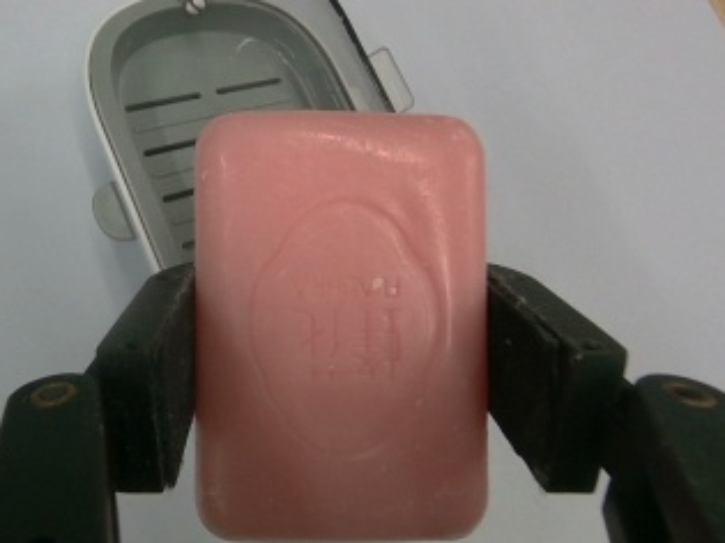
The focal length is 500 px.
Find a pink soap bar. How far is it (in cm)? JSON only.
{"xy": [341, 261], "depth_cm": 7.4}
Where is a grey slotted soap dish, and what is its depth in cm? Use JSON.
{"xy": [261, 54], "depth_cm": 17.6}
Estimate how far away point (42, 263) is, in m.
0.189
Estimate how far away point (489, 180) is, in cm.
21.4
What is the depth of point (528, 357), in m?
0.072
